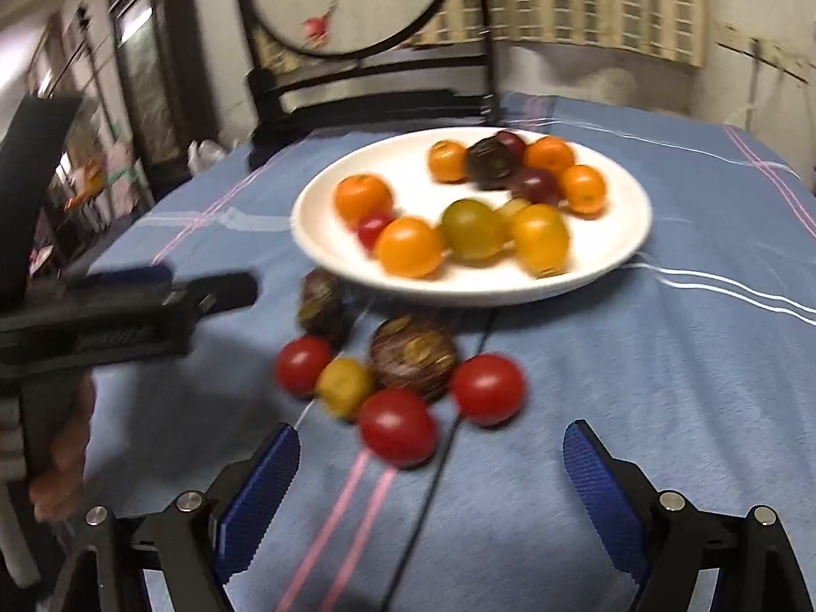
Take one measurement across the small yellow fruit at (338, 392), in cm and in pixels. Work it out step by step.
Physical span: about 2.6 cm
Edge pixels: (325, 409), (362, 364)
Span in the image = sqrt((362 - 325)^2 + (409 - 364)^2) = 58 px
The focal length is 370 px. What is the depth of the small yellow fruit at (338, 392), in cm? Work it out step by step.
Distance = focal length * physical span / span in the image = 370 * 2.6 / 58 = 16.6 cm
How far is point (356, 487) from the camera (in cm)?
13.9
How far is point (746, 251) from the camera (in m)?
0.209
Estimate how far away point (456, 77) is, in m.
0.939
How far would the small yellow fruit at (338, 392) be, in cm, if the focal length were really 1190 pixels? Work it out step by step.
Distance = focal length * physical span / span in the image = 1190 * 2.6 / 58 = 53.3 cm
